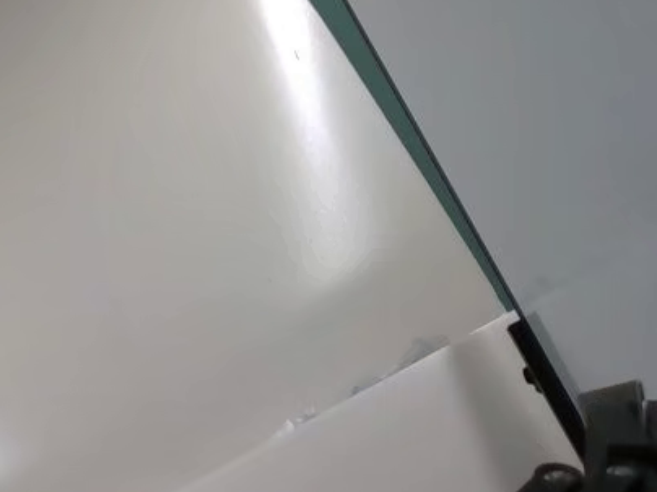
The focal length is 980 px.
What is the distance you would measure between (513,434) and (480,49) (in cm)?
50.6

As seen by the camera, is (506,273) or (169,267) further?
(169,267)

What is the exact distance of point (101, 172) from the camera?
1.398 m

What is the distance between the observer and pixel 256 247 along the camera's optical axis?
4.229ft

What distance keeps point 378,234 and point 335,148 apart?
0.483 feet

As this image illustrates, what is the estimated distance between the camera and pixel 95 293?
131.7 cm

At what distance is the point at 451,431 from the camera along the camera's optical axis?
1017 millimetres

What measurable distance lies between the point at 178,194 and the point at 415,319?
38.5 centimetres

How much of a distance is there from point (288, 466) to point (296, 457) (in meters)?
0.013

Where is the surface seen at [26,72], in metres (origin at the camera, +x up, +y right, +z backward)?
(0.257, -0.445, -1.506)

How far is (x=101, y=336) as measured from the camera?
1287 mm

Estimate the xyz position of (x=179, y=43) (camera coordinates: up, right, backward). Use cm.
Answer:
(29.6, -21.6, -146.4)

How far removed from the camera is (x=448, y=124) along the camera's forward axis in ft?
2.562

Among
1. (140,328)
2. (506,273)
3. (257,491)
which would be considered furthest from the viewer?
(140,328)

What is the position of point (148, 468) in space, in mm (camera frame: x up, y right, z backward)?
(-268, -215, -1196)

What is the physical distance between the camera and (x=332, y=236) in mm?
1268

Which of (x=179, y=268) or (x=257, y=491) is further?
(x=179, y=268)

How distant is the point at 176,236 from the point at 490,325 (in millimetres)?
473

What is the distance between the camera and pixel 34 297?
1.337 metres

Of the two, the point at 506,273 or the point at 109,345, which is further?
the point at 109,345

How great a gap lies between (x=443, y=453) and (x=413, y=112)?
36.3 cm

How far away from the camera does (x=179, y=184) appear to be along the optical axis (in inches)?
53.55

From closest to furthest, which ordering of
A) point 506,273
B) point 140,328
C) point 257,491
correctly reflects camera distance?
point 506,273
point 257,491
point 140,328
